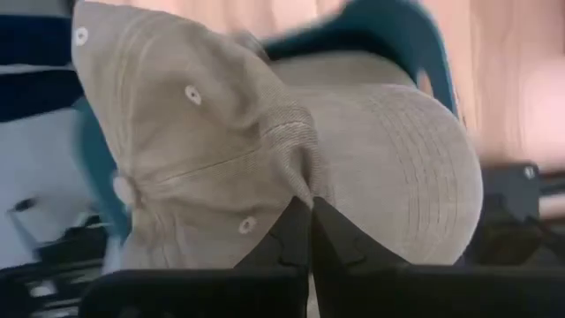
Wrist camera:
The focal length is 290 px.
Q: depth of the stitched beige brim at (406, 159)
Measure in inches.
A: 5.0in
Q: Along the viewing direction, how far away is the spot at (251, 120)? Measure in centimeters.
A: 12.4cm
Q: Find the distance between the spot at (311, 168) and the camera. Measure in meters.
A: 0.112m
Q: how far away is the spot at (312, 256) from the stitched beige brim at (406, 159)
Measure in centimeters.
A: 6.9cm
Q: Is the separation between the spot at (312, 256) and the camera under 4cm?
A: No
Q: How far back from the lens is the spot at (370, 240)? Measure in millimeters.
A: 71mm
